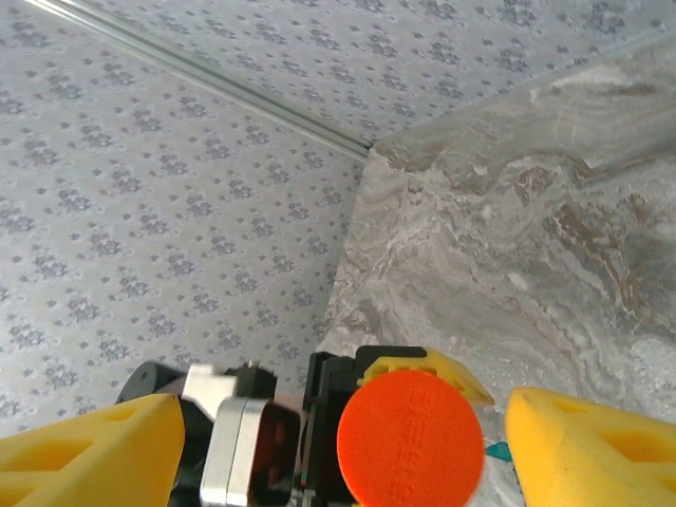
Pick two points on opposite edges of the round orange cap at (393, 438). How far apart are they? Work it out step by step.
Physical size ~ 4.8 cm
Edges: (337, 438), (482, 438)
Size in the image = 482 - 337 = 145 px
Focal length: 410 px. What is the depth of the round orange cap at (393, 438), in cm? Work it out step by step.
Depth = focal length * physical size / size in the image = 410 * 4.8 / 145 = 13.6 cm
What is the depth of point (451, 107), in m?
0.680
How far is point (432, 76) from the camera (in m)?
0.612
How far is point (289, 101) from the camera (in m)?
0.826
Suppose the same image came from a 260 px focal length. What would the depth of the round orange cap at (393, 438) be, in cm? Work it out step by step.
Depth = focal length * physical size / size in the image = 260 * 4.8 / 145 = 8.6 cm
